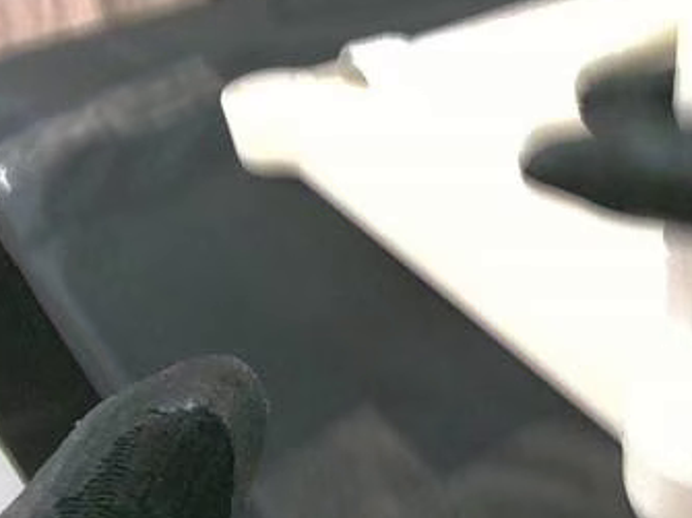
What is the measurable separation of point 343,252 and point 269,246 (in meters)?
0.045

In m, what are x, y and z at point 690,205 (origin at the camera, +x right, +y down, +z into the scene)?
(0.078, -0.012, 0.183)

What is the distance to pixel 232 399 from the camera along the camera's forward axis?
9.3cm

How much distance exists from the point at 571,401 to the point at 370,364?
0.089m

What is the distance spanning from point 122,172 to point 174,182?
1.82 inches

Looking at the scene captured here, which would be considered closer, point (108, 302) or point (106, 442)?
point (106, 442)

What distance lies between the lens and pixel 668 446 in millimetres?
251

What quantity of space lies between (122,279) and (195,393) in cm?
38.4

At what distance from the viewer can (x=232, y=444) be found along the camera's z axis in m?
0.090

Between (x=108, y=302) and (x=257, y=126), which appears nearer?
(x=108, y=302)

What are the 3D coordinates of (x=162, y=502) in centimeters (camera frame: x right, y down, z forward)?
(-1.6, 2.1, 7.6)

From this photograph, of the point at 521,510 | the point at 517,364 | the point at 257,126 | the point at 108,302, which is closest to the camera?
the point at 521,510

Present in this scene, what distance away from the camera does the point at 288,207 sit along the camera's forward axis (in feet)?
1.588

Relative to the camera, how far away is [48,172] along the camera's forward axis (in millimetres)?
582

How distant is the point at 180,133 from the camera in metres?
0.587

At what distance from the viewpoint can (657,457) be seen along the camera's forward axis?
10.03 inches

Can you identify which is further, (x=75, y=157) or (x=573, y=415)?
(x=75, y=157)

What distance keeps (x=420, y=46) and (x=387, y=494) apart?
1.175 ft

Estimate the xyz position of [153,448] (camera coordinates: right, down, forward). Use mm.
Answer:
(-17, 17, 79)

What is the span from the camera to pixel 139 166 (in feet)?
1.838

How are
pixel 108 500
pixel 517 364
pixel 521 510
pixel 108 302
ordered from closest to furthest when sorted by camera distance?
1. pixel 108 500
2. pixel 521 510
3. pixel 517 364
4. pixel 108 302

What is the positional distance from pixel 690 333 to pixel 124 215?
14.38 inches

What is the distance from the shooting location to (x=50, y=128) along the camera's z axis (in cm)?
63.9
